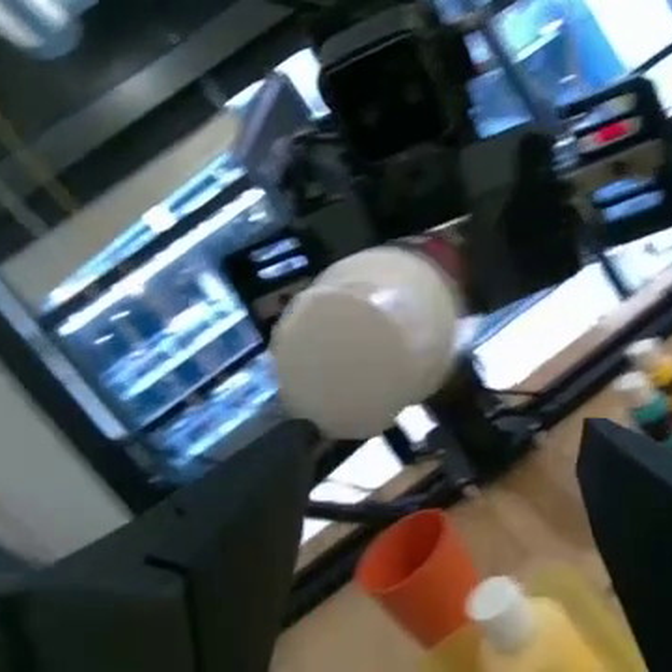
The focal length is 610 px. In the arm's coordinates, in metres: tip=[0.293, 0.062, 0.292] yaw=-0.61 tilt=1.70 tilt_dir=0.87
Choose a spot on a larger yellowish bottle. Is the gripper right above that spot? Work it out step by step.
Larger yellowish bottle: pixel (534, 643)
Spot straight below the gripper: (453, 439)
Offset right in the picture ≈ -0.052 m, ignoring height (the point only appears right of the landing spot because of the viewpoint)
Offset up in the picture ≈ 0.150 m, ignoring height (the point only appears below the landing spot because of the viewpoint)
Picture right, in the arm's axes = (cos(yaw), sin(yaw)) = (cos(-0.61), sin(-0.61)) = (0.820, -0.573)
Picture up, in the arm's axes = (-sin(yaw), cos(yaw)) = (0.573, 0.820)
Move = offset right × picture right + offset up × picture up = -0.052 × (0.820, -0.573) + 0.150 × (0.573, 0.820) = (0.043, 0.153) m
Target = tip + move = (0.293, 0.062) + (0.043, 0.153) = (0.336, 0.215) m
Length of the move = √(0.043² + 0.153²) = 0.159 m
Lined up (within 0.02 m)? 0.159 ≥ 0.02, so no
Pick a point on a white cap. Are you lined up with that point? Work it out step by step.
White cap: pixel (497, 603)
Spot straight below the gripper: (453, 439)
Offset right in the picture ≈ -0.056 m, ignoring height (the point only appears right of the landing spot because of the viewpoint)
Offset up in the picture ≈ 0.157 m, ignoring height (the point only appears below the landing spot because of the viewpoint)
Picture right, in the arm's axes = (cos(yaw), sin(yaw)) = (cos(-0.61), sin(-0.61)) = (0.820, -0.573)
Picture up, in the arm's axes = (-sin(yaw), cos(yaw)) = (0.573, 0.820)
Move = offset right × picture right + offset up × picture up = -0.056 × (0.820, -0.573) + 0.157 × (0.573, 0.820) = (0.044, 0.161) m
Target = tip + move = (0.293, 0.062) + (0.044, 0.161) = (0.337, 0.223) m
Length of the move = √(0.044² + 0.161²) = 0.167 m
Lined up (within 0.02 m)? 0.167 ≥ 0.02, so no
